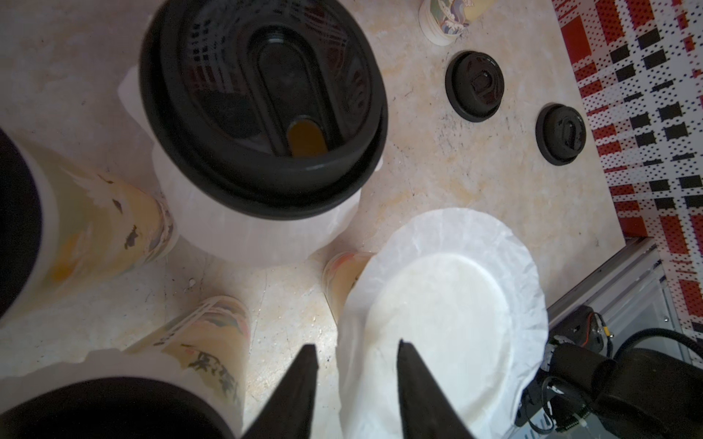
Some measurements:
| larger camera distance point [275, 224] or point [603, 396] | Point [603, 396]. |
| foreground pick, point [409, 65] vs point [272, 192] | Point [272, 192]. |
| sensor-to-point [604, 416] distance | 25.0 centimetres. |
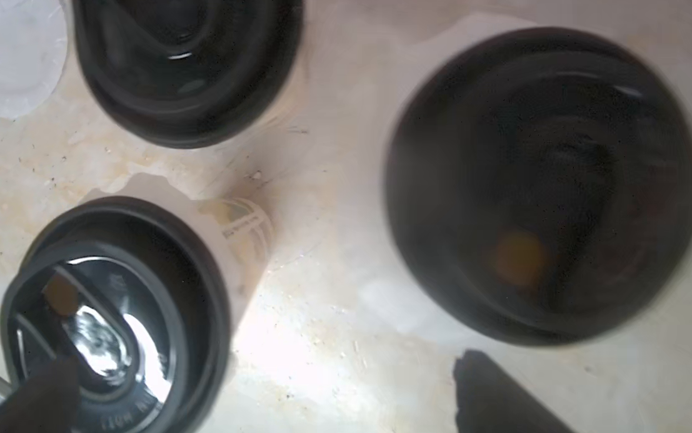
| larger camera distance point [366, 343] or point [17, 422] | Point [366, 343]. |
| foreground pick, point [607, 351] vs point [508, 309] | Point [508, 309]. |
| sensor-to-point [444, 315] distance | 15.4 centimetres. |
